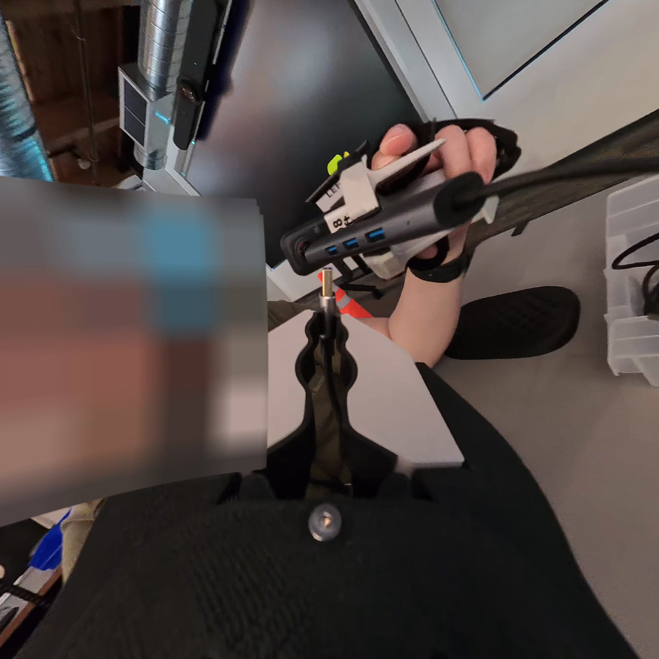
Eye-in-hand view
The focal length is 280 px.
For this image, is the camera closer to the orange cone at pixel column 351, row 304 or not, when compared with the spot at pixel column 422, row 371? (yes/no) no
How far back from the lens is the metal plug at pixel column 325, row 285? 13.2 cm
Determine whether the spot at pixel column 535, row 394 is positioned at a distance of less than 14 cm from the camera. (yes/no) no
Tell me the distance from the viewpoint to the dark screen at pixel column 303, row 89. 128.2 cm
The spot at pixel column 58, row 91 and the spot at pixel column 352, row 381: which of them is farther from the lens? the spot at pixel column 58, row 91
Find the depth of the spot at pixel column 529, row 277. 47.0 cm
